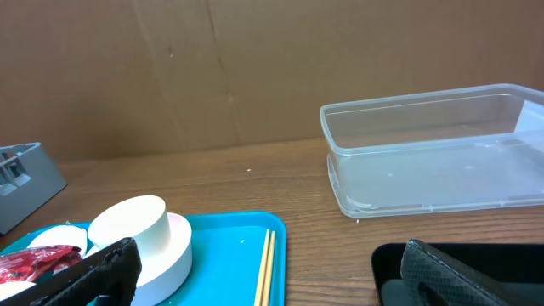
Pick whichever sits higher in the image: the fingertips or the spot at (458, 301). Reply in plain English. The fingertips are higher in the image.
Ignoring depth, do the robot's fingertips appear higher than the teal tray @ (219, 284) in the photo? Yes.
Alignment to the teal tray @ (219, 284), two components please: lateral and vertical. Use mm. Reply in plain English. The in-plane displacement between the gripper axis and the teal tray amounts to 56 mm left and 189 mm down.
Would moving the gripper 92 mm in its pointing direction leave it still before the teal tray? Yes
